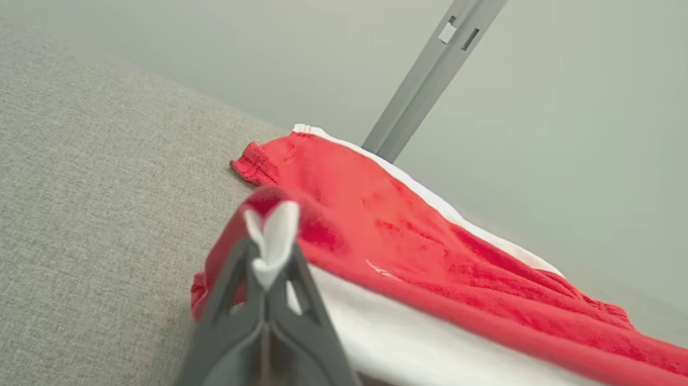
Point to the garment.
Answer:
[412,253]

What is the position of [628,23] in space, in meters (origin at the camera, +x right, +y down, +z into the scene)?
(0.408, -0.245, 0.809)

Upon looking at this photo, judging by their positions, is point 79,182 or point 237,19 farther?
point 237,19

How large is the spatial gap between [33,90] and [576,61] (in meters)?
0.771

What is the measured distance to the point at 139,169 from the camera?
28.0cm

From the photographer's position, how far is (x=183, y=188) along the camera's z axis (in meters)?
0.288

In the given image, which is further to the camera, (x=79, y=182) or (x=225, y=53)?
(x=225, y=53)

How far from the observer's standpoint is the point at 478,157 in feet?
2.890

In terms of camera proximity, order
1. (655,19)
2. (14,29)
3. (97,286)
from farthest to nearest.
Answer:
(655,19) → (14,29) → (97,286)

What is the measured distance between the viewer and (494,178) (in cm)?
90.7

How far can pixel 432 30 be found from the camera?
29.77 inches

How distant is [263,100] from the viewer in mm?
755

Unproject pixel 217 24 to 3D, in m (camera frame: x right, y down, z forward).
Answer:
(-0.175, -0.236, 0.684)

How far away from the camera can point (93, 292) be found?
19.6cm

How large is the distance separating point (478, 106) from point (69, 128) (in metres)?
0.676

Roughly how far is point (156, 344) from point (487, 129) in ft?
2.454

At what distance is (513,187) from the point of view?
36.33 inches

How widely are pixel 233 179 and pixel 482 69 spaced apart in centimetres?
58.1
